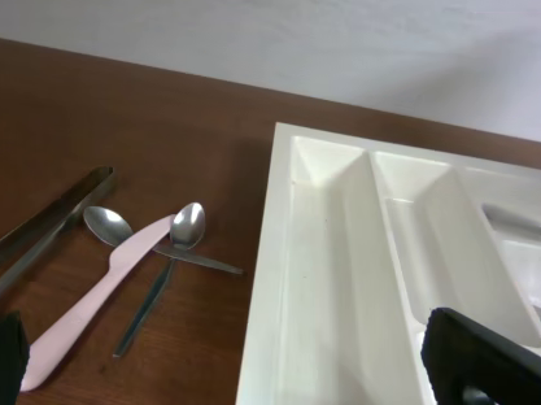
Operator: In the wrist camera image, does the spoon at pixel 188,222 need to be moved right or left to be at the pink knife at pixel 49,347?
Robot: left
Operator: The pink knife at pixel 49,347 doesn't move. Which direction in the frame, up or down, does the spoon at pixel 188,222 have to travel to reach it?
Robot: down
Operator: Moving the gripper 70 mm ahead, are its fingertips left short of the pink knife at pixel 49,347?
Robot: Yes.
Operator: Would a 100 mm advance of the gripper leave its fingertips short of the spot where they're even with the spoon at pixel 188,222?
Robot: Yes.
